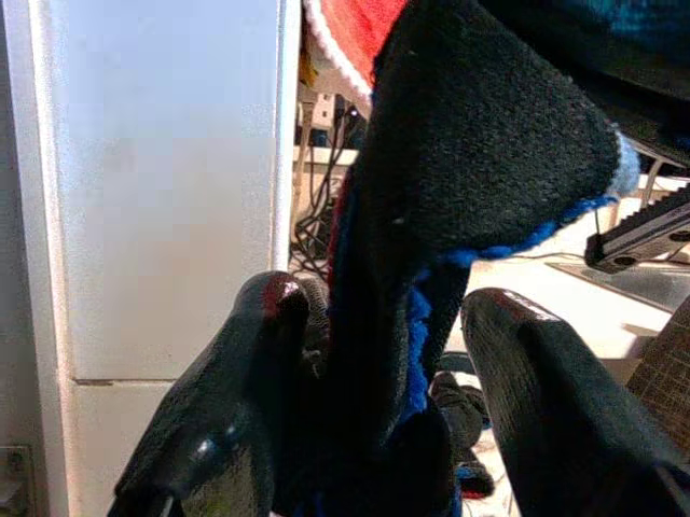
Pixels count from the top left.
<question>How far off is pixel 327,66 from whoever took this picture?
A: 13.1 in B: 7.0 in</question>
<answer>A</answer>
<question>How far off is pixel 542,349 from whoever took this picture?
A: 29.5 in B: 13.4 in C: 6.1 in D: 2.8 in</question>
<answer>D</answer>
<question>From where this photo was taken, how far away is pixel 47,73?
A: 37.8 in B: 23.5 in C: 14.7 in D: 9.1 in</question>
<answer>D</answer>
